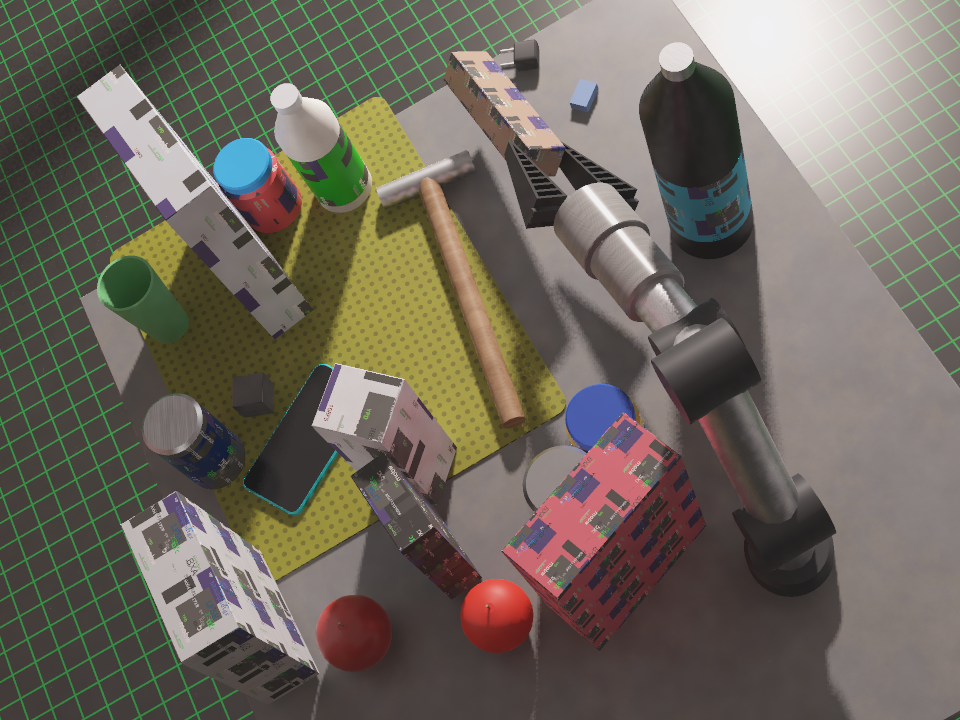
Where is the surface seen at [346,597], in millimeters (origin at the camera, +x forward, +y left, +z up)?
(1461, 130, -231)

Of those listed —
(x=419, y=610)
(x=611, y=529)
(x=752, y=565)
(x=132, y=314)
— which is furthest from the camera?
(x=132, y=314)

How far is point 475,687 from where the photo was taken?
1.453 metres

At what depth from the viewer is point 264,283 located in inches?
61.56

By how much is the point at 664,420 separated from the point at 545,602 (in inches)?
8.84

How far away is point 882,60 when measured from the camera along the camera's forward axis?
231.0 cm

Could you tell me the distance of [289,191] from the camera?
1.670 metres

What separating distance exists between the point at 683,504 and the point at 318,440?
1.386 ft

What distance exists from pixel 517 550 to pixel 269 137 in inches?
56.10

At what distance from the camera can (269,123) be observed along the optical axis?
8.348ft

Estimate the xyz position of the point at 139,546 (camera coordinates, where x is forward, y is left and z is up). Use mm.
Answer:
(1358, 308, -169)

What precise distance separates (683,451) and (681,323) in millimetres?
190

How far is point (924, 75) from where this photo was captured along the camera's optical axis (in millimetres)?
2283

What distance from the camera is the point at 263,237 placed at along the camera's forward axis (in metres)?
1.707

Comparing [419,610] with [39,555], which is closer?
[419,610]

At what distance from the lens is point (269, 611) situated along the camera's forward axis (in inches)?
56.80

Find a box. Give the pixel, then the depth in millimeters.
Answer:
(218, 600), 1319 millimeters

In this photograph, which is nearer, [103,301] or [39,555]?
[103,301]

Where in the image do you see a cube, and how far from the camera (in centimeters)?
(253, 395), 159.2 centimeters
